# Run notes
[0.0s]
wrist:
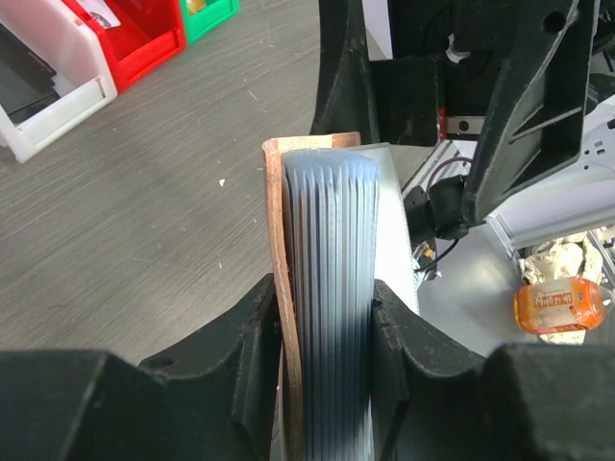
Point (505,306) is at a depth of 855 millimeters.
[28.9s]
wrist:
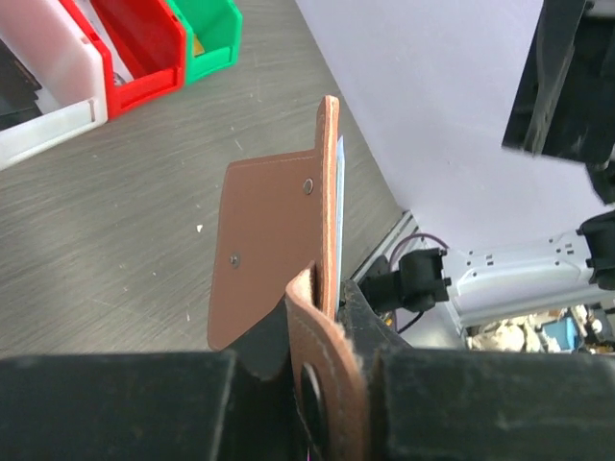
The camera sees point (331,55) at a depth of 883 millimeters.
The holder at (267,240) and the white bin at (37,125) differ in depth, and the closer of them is the holder.
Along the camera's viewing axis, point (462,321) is 961 millimeters out.
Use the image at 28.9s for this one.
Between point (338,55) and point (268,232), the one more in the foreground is point (268,232).
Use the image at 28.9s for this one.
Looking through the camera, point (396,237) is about 860 millimeters away.
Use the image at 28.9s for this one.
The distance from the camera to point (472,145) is 819 millimeters.
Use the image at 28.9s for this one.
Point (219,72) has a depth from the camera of 603 millimeters.
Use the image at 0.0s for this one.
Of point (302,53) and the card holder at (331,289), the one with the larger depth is point (302,53).
